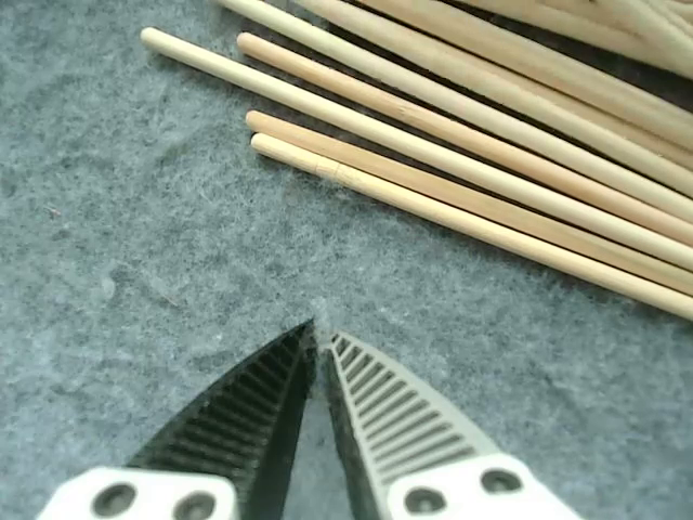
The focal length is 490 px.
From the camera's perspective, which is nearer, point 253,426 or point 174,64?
point 253,426

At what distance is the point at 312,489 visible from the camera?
0.435 ft

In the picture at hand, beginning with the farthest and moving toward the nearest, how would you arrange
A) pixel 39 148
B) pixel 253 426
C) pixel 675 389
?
pixel 39 148 → pixel 675 389 → pixel 253 426

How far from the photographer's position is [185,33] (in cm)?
14.8

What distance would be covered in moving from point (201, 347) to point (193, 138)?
6.1 centimetres

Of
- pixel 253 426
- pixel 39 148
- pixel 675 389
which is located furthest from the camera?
pixel 39 148

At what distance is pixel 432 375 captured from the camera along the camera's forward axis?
0.133 meters

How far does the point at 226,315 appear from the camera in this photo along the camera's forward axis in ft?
0.458

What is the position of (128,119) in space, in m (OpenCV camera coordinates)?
(-0.065, -0.042, 0.147)

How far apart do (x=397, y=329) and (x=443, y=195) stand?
0.039 meters

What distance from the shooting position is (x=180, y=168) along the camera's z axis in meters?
0.145

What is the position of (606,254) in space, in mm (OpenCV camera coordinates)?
(68, -1, 128)

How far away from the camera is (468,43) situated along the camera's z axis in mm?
133

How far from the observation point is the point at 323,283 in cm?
13.8

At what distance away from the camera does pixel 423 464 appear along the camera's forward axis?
0.074 m

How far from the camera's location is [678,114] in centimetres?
12.8

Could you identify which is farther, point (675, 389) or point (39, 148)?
point (39, 148)

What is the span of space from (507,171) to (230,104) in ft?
0.269

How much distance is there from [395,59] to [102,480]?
12.2cm

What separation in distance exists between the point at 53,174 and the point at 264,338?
0.081 m

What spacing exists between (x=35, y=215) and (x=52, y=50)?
2.03 inches

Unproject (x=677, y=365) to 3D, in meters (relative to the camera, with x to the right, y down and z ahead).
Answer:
(0.086, 0.028, 0.128)
